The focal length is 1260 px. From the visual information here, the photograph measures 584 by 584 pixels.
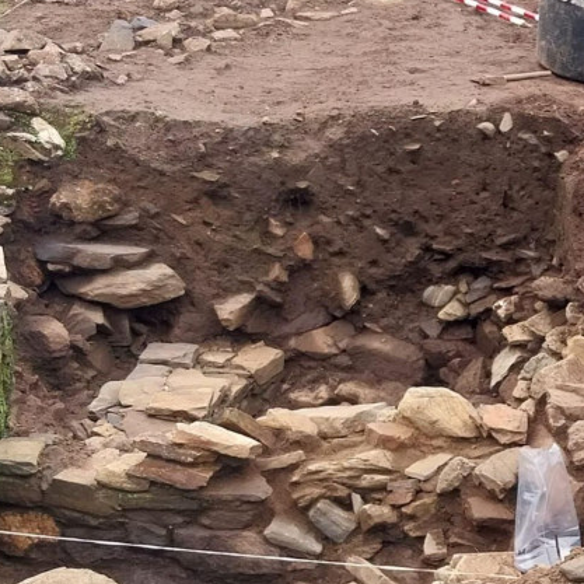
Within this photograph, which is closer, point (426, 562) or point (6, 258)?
point (426, 562)

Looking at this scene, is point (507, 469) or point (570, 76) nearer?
point (507, 469)

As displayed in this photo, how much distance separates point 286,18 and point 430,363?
2.78 m

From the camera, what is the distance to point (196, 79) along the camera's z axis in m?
6.98

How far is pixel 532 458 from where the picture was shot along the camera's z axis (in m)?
4.38

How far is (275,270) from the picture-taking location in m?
6.27

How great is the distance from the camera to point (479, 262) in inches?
251

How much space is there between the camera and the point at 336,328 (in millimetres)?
6265

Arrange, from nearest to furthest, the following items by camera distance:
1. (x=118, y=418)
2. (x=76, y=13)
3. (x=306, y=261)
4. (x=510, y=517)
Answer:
1. (x=510, y=517)
2. (x=118, y=418)
3. (x=306, y=261)
4. (x=76, y=13)

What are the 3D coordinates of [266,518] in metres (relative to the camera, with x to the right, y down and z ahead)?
(-0.10, 0.88, 4.95)

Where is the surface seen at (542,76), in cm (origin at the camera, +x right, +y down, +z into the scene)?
(136, -117, 682)

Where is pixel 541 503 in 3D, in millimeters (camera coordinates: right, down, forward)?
(835, 707, 4251)

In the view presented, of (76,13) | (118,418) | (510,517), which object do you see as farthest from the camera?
(76,13)

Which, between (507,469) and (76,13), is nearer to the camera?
(507,469)

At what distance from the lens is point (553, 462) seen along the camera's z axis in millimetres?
4289

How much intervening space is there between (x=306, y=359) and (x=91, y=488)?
1575 millimetres

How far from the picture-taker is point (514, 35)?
7534 mm

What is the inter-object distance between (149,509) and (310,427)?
28.1 inches

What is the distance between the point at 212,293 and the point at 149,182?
2.11ft

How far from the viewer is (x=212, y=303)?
6196 millimetres

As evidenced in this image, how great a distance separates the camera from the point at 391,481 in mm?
4831

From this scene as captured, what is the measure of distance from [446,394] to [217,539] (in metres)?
1.06

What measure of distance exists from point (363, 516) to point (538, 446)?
0.72 meters
